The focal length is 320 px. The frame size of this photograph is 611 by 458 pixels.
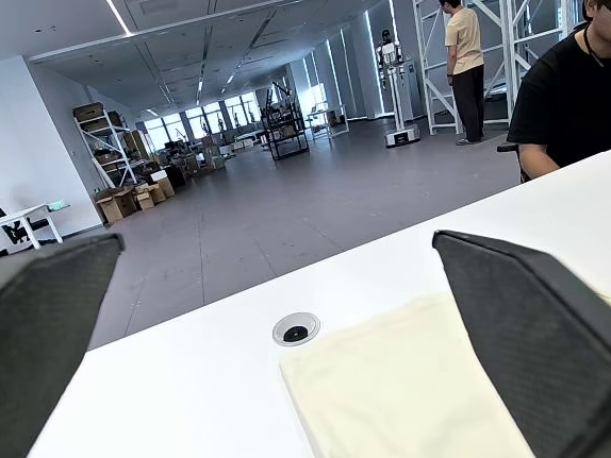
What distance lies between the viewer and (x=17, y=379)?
0.179 ft

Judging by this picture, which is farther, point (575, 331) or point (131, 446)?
point (131, 446)

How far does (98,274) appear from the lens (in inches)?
3.26

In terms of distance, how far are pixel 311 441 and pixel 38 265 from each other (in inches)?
10.89

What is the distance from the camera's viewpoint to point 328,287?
18.59 inches

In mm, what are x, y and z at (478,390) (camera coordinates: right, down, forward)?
(147, 138, 274)

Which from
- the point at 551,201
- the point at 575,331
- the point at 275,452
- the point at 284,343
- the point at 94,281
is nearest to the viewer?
the point at 575,331

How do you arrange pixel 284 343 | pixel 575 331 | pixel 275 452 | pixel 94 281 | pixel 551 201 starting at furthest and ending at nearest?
pixel 551 201
pixel 284 343
pixel 275 452
pixel 94 281
pixel 575 331

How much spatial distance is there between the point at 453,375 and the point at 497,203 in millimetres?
408

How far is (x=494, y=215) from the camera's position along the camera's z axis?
548 millimetres

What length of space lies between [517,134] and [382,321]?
3.097 feet

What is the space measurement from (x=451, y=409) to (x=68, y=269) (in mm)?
295

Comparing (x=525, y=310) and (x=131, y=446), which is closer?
(x=525, y=310)

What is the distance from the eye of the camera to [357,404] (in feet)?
0.953

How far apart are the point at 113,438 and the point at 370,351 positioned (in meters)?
0.280

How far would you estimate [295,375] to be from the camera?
338mm

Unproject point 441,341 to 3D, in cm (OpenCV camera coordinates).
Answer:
(13.9, 11.6, 33.1)

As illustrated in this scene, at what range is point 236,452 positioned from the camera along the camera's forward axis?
27.8 centimetres

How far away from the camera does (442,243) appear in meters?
0.093

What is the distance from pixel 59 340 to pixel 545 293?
95 mm

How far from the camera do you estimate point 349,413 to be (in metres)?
0.283

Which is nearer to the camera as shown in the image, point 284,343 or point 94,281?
point 94,281

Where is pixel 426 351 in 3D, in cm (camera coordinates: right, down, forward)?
(12.2, 12.4, 32.4)
